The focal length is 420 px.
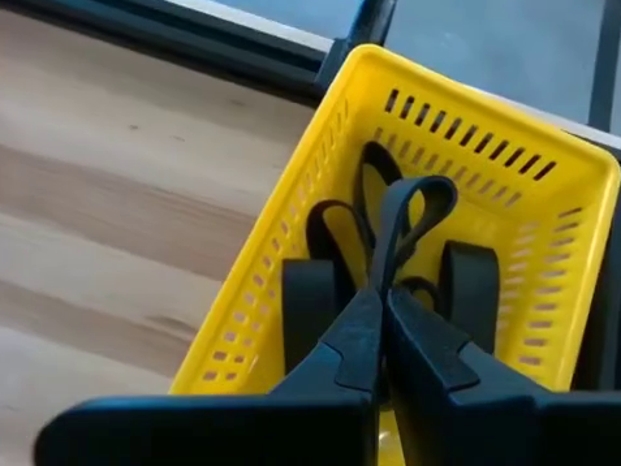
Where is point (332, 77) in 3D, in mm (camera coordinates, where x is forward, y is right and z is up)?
(193, 11, 71)

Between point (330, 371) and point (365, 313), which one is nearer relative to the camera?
point (330, 371)

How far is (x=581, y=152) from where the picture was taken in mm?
155

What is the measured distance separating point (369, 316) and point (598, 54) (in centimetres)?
146.1

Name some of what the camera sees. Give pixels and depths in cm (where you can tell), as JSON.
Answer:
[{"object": "yellow basket", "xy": [482, 116], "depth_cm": 16.0}, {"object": "black rubber band", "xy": [410, 212]}]

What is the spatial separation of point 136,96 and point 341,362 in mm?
194

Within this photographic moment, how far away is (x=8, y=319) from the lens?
7.25 inches

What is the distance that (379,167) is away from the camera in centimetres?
19.6

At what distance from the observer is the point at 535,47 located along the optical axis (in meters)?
1.16

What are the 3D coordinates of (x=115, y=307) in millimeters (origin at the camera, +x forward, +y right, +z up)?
(187, -83, -32)

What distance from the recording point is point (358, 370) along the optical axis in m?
0.06

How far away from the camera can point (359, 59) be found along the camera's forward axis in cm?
15.8

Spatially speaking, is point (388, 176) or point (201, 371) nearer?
point (201, 371)

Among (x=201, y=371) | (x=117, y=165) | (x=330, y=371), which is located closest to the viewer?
(x=330, y=371)

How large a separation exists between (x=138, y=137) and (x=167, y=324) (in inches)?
3.55

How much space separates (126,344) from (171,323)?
0.02 metres

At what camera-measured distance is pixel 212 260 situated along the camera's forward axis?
19.4 cm

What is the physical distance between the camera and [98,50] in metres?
0.22
